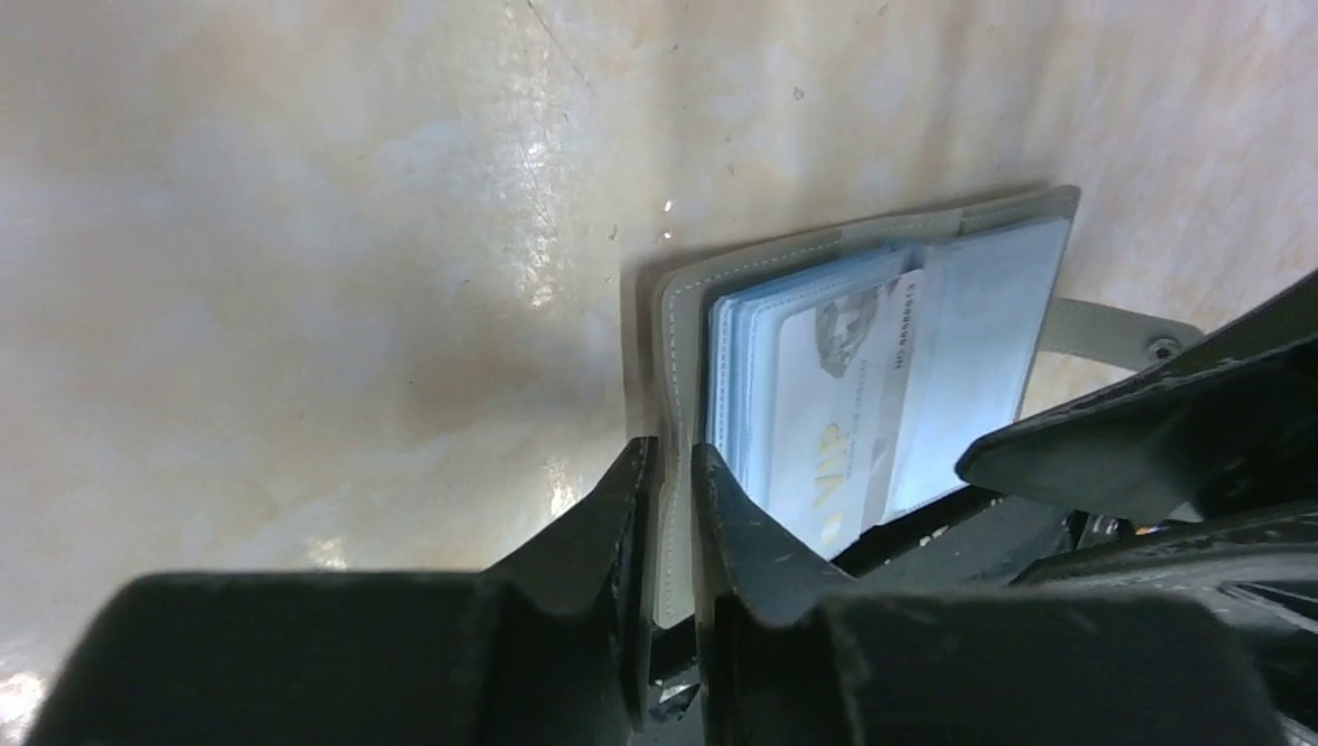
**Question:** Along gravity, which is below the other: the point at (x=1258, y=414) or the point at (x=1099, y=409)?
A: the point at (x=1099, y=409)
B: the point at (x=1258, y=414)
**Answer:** A

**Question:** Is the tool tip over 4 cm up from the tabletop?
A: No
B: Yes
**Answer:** A

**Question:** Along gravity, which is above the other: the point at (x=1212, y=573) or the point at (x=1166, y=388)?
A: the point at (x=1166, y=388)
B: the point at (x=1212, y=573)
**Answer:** B

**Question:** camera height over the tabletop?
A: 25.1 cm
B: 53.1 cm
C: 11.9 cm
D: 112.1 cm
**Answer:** C

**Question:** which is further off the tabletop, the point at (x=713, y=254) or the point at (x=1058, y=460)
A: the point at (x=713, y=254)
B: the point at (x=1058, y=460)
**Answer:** B

